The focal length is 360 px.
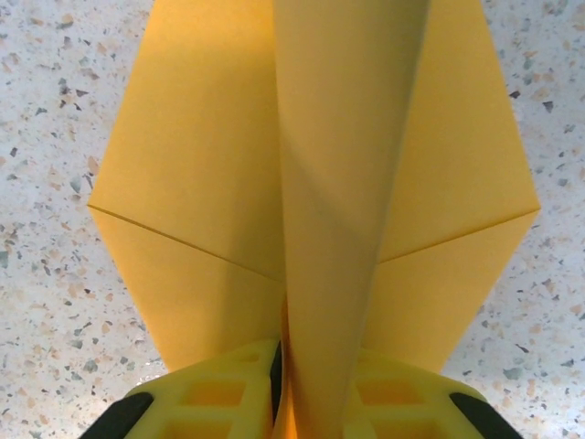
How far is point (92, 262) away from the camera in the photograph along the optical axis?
9.1 cm

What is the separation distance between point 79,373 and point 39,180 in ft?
0.170

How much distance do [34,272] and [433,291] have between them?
0.101 meters

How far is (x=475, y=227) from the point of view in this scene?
0.084m

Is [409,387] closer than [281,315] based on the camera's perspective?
Yes

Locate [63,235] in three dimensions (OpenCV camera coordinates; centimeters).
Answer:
(-5.9, 0.3, 9.0)

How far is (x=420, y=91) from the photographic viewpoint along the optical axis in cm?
8.0

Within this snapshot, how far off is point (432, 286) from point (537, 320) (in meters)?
0.031

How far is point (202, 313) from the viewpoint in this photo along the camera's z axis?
89 mm

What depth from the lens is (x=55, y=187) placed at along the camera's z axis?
0.291ft

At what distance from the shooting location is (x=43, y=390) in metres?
0.096

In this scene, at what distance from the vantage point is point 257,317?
0.088 meters

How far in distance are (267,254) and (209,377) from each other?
2.9 centimetres

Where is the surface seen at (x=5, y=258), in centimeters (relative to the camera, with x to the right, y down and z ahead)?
(-7.4, 0.9, 9.1)

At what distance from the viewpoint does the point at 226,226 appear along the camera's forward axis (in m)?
0.084

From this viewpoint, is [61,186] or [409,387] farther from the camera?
[61,186]

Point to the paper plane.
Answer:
[347, 137]
